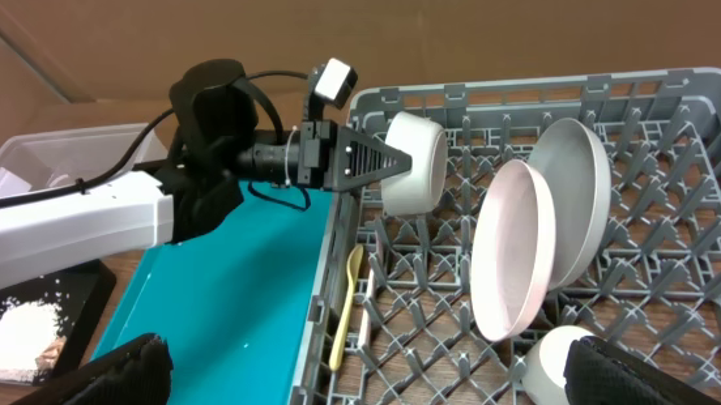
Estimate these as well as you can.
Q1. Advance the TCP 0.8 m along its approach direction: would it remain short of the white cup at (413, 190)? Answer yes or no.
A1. no

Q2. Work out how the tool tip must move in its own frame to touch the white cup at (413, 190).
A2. Move the gripper 0.046 m to the right, 0.104 m down and 0.343 m forward.

